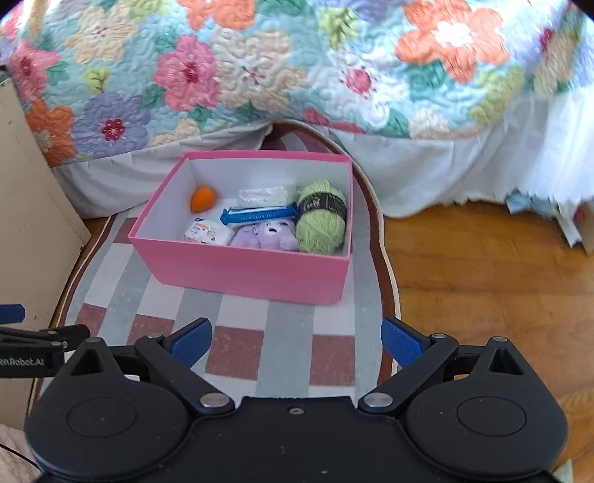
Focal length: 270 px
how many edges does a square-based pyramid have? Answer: 8 edges
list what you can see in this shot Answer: I can see a floral quilt, a box holding yarn, a purple plush-looking item, an orange item and some small packs, plus a checked mat, the floor and a black gripper with blue tips.
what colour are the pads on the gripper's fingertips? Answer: The fingertip pads are blue.
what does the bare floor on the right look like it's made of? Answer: It looks like polished wood.
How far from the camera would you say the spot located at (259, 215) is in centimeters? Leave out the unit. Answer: 41.1
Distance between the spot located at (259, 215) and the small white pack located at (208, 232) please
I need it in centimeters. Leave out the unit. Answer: 8.9
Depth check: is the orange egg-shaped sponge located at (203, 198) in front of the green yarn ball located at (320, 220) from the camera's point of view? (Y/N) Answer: N
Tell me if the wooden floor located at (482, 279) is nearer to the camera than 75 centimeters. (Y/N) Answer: Y
